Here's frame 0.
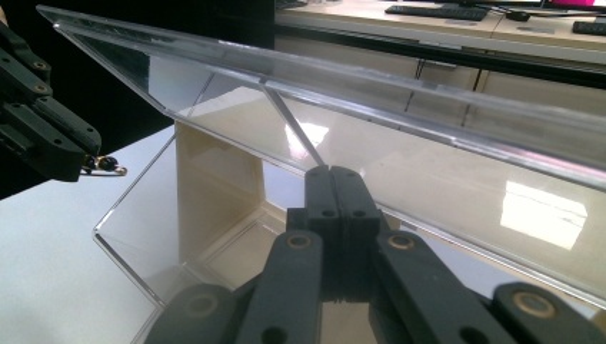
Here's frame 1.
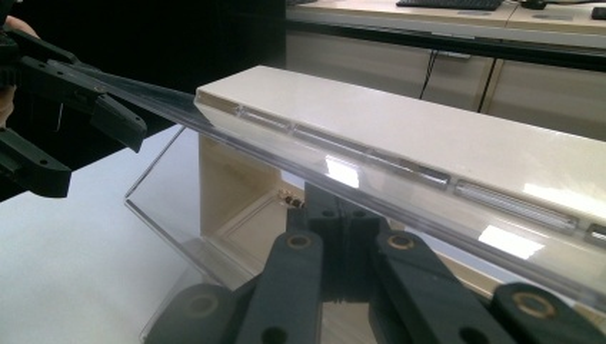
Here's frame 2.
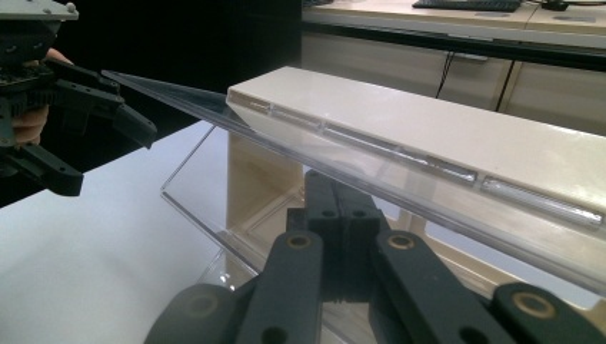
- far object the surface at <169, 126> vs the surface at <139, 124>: the surface at <169, 126>
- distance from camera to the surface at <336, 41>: 167.9cm
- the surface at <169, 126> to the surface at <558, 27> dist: 157.1cm
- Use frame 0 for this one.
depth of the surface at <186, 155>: 22.4cm
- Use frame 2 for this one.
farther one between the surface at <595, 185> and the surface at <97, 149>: the surface at <97, 149>
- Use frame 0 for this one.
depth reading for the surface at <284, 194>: 54.0cm
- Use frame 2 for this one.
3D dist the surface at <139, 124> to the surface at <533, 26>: 146.9cm
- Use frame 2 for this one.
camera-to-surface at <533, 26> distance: 118.2cm
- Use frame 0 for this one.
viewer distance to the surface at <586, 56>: 106.4cm
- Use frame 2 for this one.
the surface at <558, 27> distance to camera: 114.3cm
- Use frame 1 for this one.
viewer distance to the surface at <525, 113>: 127.7cm
